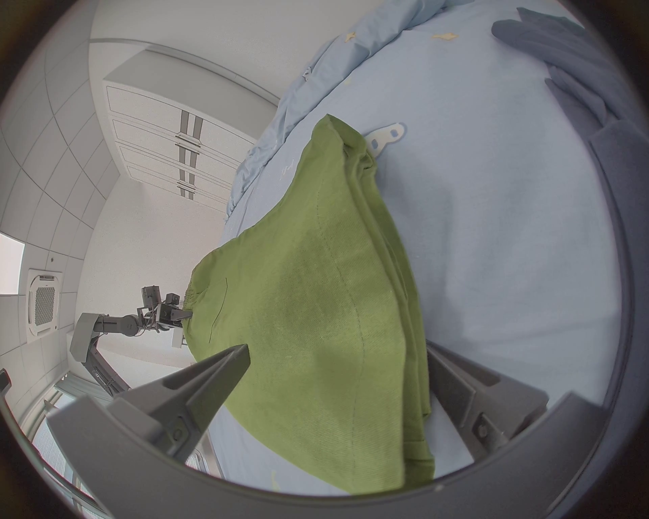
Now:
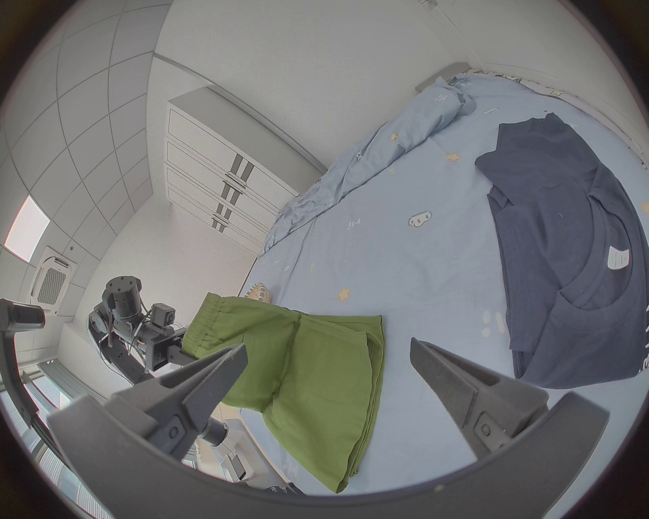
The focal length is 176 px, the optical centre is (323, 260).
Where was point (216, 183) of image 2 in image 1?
[171, 149]
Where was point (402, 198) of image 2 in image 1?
[353, 112]
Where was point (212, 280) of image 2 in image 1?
[195, 250]
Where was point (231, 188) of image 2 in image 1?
[187, 150]
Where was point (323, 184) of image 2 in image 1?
[272, 123]
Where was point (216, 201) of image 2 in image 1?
[176, 168]
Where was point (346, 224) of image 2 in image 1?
[281, 172]
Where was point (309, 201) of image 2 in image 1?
[256, 148]
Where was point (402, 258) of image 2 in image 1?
hidden
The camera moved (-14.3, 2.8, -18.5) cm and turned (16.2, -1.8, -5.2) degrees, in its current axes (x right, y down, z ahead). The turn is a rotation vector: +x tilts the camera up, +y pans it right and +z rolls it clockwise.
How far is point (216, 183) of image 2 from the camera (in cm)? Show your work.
Same point in image 1: (171, 149)
Lens distortion: too large to triangulate
Depth by eye ≈ 159.8 cm
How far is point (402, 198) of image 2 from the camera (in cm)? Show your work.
Same point in image 1: (353, 112)
Lens distortion: too large to triangulate
Depth by eye ≈ 41.9 cm
